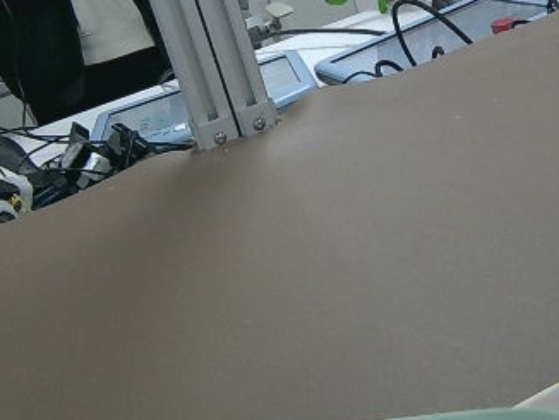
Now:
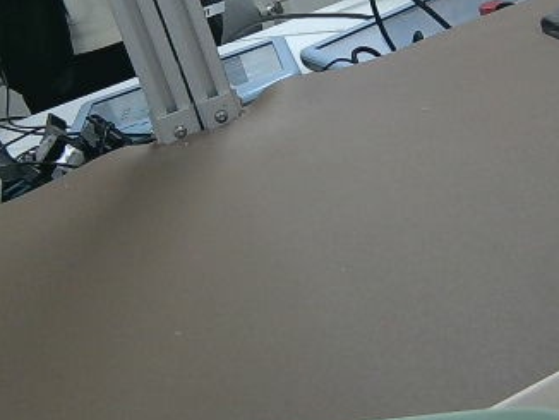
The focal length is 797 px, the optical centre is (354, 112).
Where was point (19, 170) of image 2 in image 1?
[48, 176]
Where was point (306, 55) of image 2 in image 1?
[320, 69]
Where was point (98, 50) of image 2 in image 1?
[108, 61]
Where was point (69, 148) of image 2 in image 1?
[95, 156]
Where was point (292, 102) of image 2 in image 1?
[325, 110]
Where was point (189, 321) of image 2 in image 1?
[257, 310]
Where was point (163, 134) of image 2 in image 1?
[204, 141]
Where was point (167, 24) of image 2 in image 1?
[210, 34]
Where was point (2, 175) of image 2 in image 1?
[33, 181]
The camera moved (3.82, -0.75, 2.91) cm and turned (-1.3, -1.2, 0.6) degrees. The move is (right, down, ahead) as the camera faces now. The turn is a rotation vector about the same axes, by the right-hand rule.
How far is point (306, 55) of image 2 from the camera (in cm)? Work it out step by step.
Same point in image 1: (320, 69)
Lens distortion: small
Corrected for the turn = (320, 69) rotated by (1.3, 1.2, -0.6) degrees = (336, 51)
Shift in x = 336 - 306 = 30 px
Pixels from centre = 336 - 354 = -18 px
Depth = (focal length * move right - pixels from centre * move ahead) / shift = (797 * 3.82 - (-18) * 2.91) / 30 = (3044.54 - (-52.38)) / 30 = 3096.92 / 30 = 103.2 cm
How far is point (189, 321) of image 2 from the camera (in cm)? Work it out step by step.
Same point in image 1: (257, 310)
Lens distortion: small
Corrected for the turn = (257, 310) rotated by (1.3, 1.2, -0.6) degrees = (276, 291)
Shift in x = 276 - 189 = 87 px
Pixels from centre = 276 - 354 = -78 px
Depth = (focal length * move right - pixels from centre * move ahead) / shift = (797 * 3.82 - (-78) * 2.91) / 87 = (3044.54 - (-226.98)) / 87 = 3271.52 / 87 = 37.6 cm
